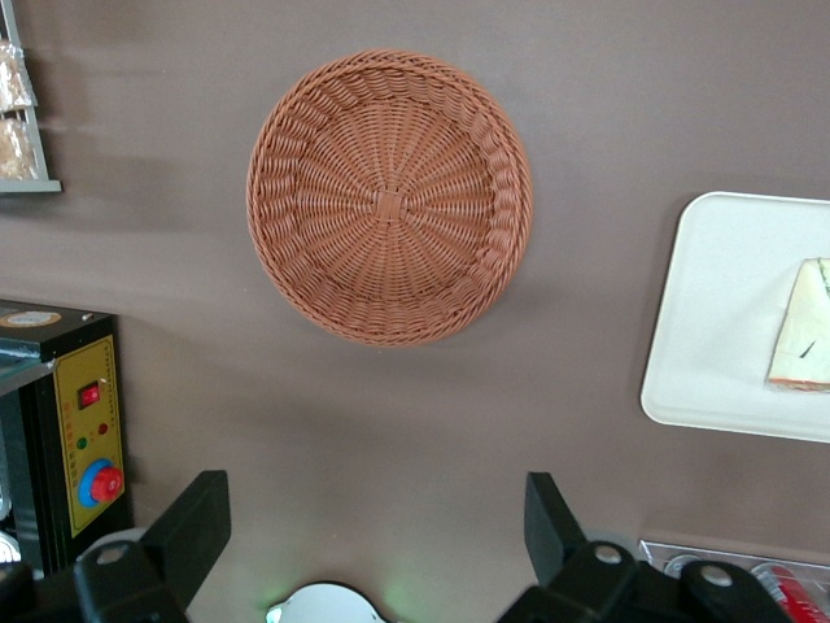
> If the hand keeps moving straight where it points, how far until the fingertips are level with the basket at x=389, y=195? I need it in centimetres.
40.7 cm or so.
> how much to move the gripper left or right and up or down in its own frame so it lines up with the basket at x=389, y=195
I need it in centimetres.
Move 1.7 cm left and 12.0 cm up.
